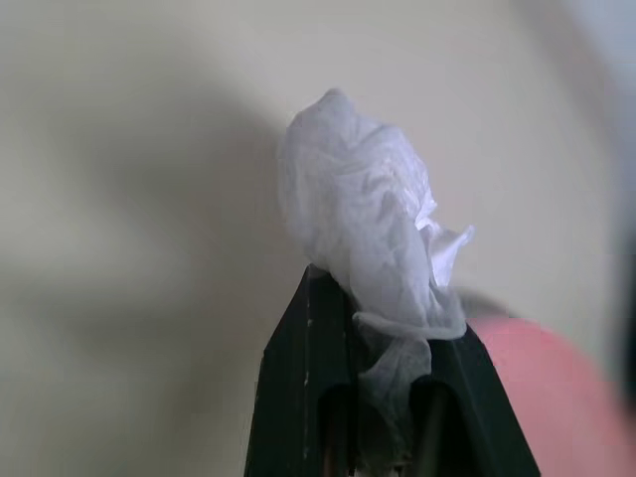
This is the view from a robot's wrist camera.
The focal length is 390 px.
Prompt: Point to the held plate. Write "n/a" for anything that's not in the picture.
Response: n/a

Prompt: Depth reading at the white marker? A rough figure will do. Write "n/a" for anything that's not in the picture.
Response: n/a

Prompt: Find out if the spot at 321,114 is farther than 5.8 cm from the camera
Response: yep

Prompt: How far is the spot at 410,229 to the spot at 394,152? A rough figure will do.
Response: 2 cm

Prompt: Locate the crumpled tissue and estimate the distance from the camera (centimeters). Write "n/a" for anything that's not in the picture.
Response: 368,233, 7 cm

